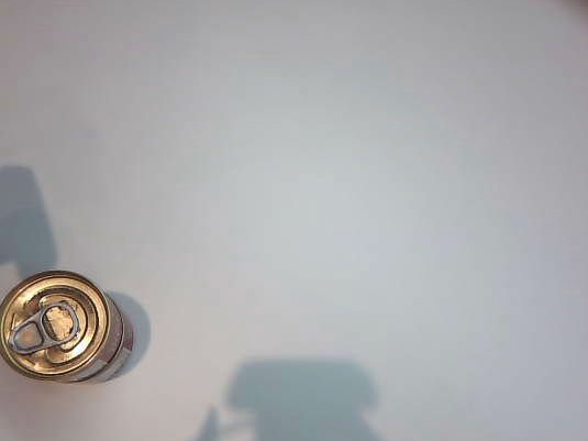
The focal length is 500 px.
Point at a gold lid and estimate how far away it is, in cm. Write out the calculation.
Pixel: (52, 321)
Edges: (26, 374), (76, 273)
Span in the image = √((76 − 26)² + (374 − 273)²) = 113 px
Real span ≈ 5.3 cm
Depth = focal length × real span / span in the image = 500 × 5.3 / 113 = 23.5 cm
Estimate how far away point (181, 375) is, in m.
0.32
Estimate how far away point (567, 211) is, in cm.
37.5
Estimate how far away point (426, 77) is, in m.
0.40
